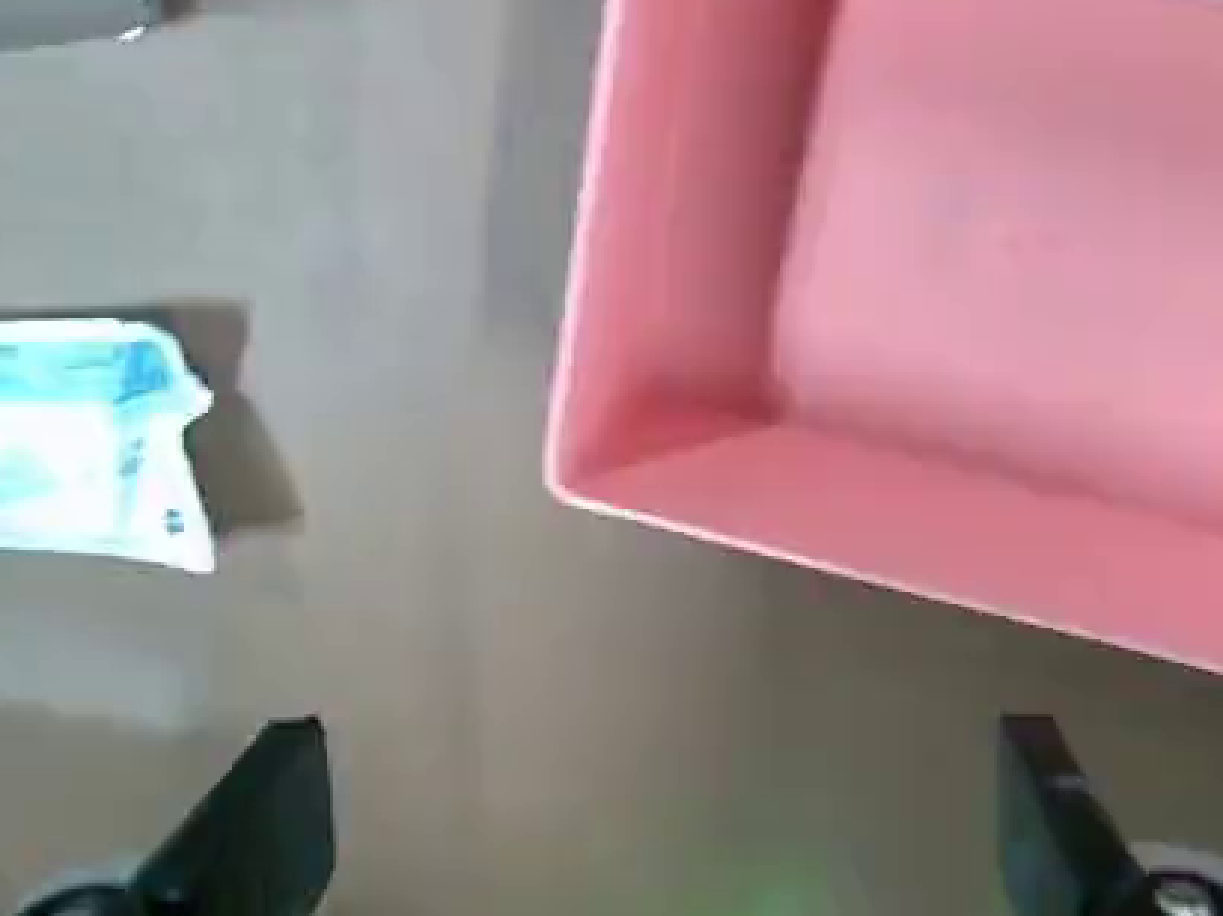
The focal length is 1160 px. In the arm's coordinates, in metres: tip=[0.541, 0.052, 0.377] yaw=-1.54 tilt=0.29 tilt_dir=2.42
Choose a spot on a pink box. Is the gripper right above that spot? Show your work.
Pink box: pixel (1072, 295)
Spot straight below the gripper: (886, 183)
Error right in the image ≈ 0.082 m
Error up in the image ≈ -0.048 m
Image right, in the arm's axes = (cos(yaw), sin(yaw)) = (cos(-1.54), sin(-1.54)) = (0.031, -1.000)
Image up, in the arm's axes = (-sin(yaw), cos(yaw)) = (1.000, 0.031)
Move = error right × image right + error up × image up = 0.082 × (0.031, -1.000) + (-0.048) × (1.000, 0.031) = (-0.045, -0.083) m
Target = tip + move = (0.541, 0.052) + (-0.045, -0.083) = (0.496, -0.031) m
Length of the move = √((-0.045)² + (-0.083)²) = 0.094 m
Lined up (within 0.02 m)? 0.094 ≥ 0.02, so no
